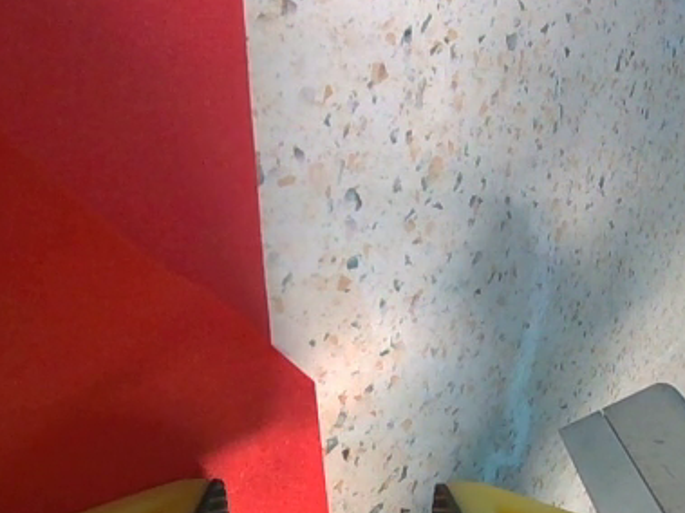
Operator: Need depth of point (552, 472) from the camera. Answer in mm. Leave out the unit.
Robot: 220
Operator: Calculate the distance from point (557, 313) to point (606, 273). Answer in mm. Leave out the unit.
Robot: 36
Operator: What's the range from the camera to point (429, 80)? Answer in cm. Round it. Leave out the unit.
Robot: 12
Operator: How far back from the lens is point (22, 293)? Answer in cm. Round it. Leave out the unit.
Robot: 7
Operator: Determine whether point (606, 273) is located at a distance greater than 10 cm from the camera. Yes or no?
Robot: yes
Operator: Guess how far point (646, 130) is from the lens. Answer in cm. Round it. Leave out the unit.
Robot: 22
